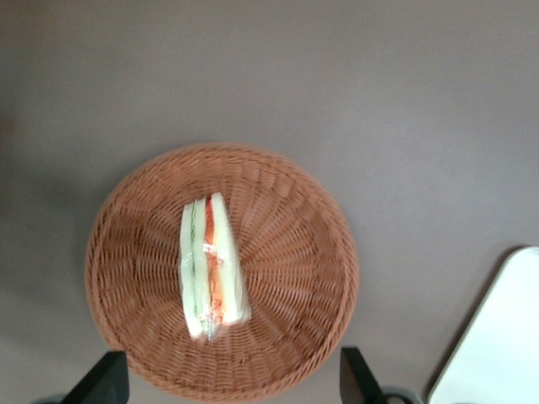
the basket observed depth - 431 mm
the basket physical width - 291 mm
